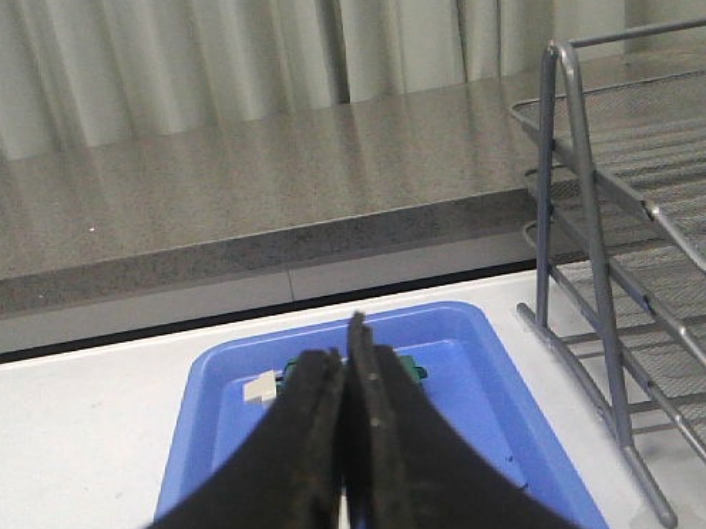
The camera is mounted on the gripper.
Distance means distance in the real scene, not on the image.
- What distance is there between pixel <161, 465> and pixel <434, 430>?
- 501 millimeters
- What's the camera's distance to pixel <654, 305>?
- 393 millimeters
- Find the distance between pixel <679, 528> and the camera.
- 421 millimeters
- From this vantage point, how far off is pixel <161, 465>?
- 547 millimeters
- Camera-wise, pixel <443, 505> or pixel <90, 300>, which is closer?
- pixel <443, 505>
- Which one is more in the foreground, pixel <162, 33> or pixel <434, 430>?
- pixel <434, 430>
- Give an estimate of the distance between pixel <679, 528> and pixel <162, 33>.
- 1132 millimeters
